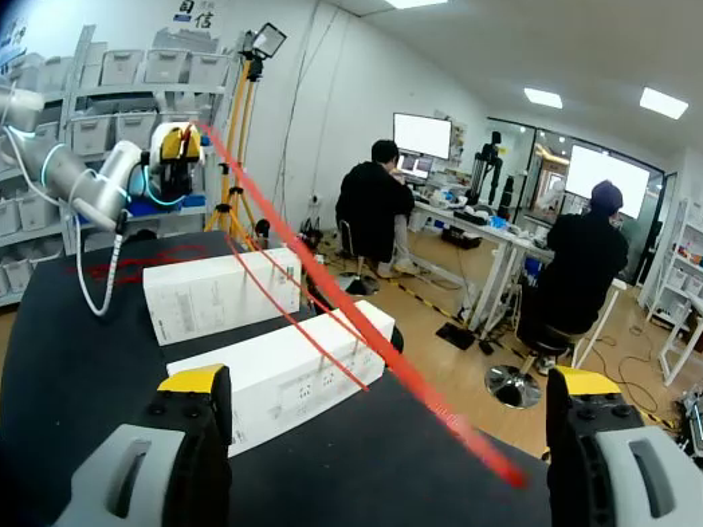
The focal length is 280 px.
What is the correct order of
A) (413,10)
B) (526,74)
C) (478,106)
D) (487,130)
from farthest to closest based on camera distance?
(487,130)
(478,106)
(526,74)
(413,10)

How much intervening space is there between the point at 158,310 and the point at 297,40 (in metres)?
2.796

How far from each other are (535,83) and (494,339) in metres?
3.589

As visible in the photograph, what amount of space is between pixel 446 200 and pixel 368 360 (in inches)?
67.54

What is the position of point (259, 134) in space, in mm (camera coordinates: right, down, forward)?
(-872, -1151, 2305)

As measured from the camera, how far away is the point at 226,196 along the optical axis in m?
1.898

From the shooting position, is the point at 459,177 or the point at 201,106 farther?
the point at 459,177

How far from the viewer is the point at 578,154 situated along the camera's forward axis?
1.336 metres

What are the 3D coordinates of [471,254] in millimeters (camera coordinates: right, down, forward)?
(1542, -113, 3419)

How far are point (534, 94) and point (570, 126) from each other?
1489mm

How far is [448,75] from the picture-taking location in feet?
11.901

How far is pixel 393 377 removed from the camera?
40.8 cm

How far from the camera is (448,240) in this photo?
3781 millimetres

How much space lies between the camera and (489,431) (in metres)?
1.078

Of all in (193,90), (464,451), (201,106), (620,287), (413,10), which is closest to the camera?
(464,451)

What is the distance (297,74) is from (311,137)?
69.0 cm

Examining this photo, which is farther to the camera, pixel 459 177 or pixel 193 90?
pixel 459 177

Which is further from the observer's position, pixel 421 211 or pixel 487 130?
pixel 487 130

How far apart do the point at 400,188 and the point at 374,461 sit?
5.657 ft

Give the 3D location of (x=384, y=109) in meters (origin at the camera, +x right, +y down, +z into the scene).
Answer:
(0.365, -1.926, 3.152)

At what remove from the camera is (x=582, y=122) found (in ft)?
10.511

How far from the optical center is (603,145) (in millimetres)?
3525

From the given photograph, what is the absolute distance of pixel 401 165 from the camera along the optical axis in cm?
253.9
